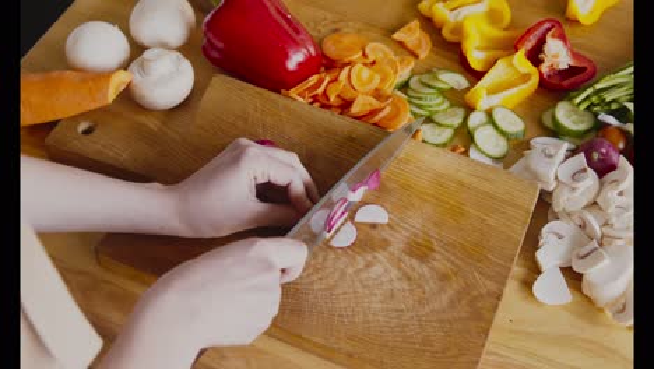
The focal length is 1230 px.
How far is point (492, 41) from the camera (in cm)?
111.4
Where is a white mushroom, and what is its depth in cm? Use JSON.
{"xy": [161, 78], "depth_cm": 104.1}
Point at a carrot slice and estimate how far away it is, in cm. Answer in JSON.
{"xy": [343, 45], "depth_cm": 110.2}
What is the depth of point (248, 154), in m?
0.95
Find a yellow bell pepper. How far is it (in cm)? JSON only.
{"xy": [505, 83], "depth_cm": 109.0}
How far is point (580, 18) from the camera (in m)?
1.13
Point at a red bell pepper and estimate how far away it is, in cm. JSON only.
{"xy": [555, 56], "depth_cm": 108.9}
